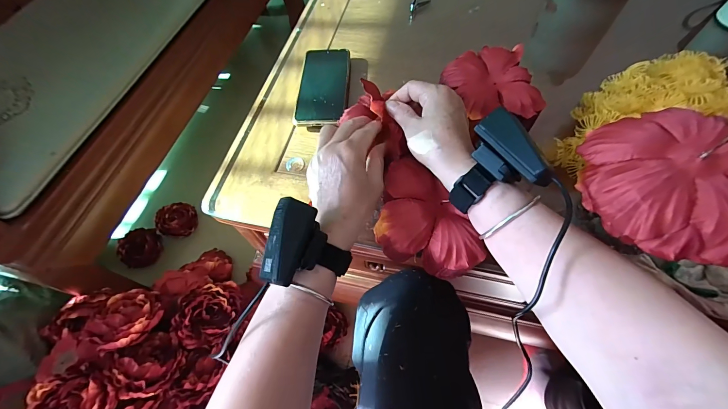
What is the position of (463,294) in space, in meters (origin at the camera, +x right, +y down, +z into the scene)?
(0.159, 0.143, 0.505)

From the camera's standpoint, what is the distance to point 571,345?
0.775ft

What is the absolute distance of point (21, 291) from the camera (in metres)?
0.69

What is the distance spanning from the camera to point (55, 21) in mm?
749

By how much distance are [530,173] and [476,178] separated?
0.04 m

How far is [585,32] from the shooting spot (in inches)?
25.55

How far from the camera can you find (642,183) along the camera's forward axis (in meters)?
0.21

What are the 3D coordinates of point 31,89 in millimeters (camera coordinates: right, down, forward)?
(-735, -255, 700)

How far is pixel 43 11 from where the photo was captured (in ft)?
2.42

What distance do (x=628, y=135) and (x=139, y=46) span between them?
1.03 m

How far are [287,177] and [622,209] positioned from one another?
354mm

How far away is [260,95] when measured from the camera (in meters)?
0.50

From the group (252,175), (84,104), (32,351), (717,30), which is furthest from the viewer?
(84,104)

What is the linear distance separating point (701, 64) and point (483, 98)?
10.24 inches

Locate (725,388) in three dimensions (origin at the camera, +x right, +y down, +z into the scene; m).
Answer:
(0.200, 0.102, 0.175)

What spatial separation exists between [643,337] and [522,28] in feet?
2.29

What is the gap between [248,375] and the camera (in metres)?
0.24

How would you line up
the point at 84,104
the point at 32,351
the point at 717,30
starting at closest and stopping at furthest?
1. the point at 717,30
2. the point at 32,351
3. the point at 84,104

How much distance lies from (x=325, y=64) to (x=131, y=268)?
828 millimetres

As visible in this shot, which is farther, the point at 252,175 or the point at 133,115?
the point at 133,115

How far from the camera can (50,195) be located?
581mm

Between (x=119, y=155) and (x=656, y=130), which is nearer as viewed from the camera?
(x=656, y=130)

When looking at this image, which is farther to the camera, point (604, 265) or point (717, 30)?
point (717, 30)
